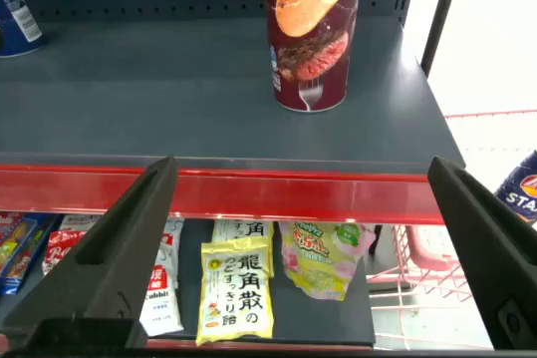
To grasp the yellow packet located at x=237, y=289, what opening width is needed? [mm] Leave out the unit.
117
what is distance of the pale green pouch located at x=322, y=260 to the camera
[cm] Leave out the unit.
51.1
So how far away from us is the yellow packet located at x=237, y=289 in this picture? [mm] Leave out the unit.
571
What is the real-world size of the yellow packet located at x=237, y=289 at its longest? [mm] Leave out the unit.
176
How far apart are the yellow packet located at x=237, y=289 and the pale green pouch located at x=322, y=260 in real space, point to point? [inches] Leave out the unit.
6.5
